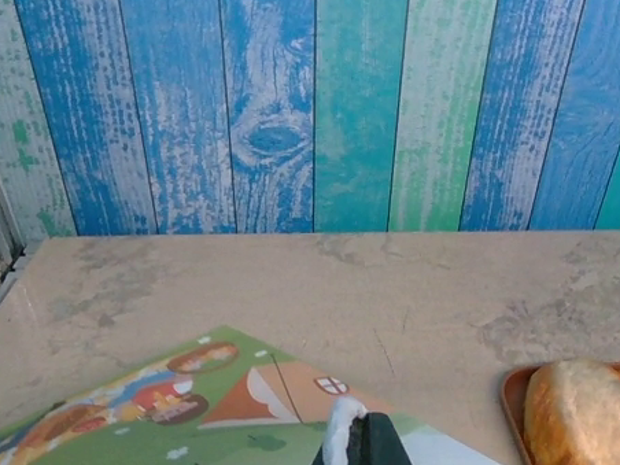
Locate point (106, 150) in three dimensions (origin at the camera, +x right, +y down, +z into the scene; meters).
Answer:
(-0.225, -0.091, 0.619)

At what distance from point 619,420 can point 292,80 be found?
445mm

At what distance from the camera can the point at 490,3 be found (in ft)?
1.81

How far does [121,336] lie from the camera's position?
1.665 ft

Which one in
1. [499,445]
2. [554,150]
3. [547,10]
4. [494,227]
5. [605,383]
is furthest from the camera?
[494,227]

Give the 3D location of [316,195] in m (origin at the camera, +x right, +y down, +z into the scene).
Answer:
(0.008, -0.045, 0.658)

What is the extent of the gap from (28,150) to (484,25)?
1.682ft

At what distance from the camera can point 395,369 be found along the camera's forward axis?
0.47 meters

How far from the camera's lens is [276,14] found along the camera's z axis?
0.55 meters

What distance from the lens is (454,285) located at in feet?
1.87

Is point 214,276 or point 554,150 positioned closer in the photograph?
point 214,276

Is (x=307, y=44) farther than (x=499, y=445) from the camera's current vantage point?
Yes

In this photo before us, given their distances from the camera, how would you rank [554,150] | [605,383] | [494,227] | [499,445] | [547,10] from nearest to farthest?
[605,383]
[499,445]
[547,10]
[554,150]
[494,227]

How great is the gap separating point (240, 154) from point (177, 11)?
15.9cm

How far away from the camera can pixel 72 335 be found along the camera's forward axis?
1.674 ft

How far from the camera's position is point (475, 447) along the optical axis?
39.9 cm

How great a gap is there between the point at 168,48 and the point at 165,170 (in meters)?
0.14

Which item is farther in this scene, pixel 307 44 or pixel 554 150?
pixel 554 150

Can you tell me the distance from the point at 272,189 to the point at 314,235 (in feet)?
0.24

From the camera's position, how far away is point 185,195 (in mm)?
651

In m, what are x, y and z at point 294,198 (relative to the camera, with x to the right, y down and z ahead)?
(-0.018, -0.041, 0.659)

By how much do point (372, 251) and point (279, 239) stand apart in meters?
0.11

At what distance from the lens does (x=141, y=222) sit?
667mm
